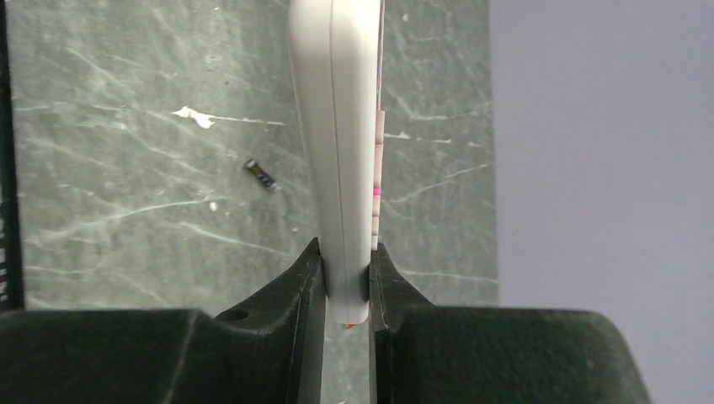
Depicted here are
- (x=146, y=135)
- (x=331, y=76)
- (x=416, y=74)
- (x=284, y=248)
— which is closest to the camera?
(x=331, y=76)

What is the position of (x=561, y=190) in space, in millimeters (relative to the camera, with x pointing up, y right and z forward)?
(17, 359, 660)

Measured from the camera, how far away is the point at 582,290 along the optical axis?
64.1cm

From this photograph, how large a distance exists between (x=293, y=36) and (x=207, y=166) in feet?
1.007

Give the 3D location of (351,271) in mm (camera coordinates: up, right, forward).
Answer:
(-23, -4, 118)

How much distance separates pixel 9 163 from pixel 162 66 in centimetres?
13.1

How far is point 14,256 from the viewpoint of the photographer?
0.815 ft

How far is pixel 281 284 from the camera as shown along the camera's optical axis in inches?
3.70

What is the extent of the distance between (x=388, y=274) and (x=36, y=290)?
0.286 metres

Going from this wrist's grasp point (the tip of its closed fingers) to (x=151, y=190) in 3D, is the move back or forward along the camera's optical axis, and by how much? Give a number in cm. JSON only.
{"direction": "forward", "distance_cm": 15.7}

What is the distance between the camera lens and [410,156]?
21.59 inches

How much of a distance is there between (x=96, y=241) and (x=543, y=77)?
71.6 cm

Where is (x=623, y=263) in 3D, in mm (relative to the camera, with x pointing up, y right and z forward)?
(-105, 427, 595)

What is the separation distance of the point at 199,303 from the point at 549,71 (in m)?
0.679

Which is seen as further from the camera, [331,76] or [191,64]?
[191,64]

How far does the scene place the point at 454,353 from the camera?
0.101 ft

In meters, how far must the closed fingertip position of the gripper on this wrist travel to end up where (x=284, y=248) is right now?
0.261

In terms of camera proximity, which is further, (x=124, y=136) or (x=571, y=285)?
(x=571, y=285)

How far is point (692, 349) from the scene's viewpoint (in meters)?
0.536

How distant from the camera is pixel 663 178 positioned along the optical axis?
21.76 inches

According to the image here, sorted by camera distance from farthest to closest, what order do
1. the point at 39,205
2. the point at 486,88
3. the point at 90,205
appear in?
the point at 486,88, the point at 90,205, the point at 39,205

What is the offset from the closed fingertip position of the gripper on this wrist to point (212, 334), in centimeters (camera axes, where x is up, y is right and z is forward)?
(0.4, -1.0, -11.1)

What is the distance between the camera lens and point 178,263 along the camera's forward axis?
0.321 meters

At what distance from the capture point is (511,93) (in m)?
0.716

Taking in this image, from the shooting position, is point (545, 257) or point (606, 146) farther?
point (545, 257)

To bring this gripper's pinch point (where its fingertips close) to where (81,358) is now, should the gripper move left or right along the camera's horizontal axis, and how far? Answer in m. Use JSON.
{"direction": "left", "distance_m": 0.018}

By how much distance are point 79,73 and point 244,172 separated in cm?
14.9
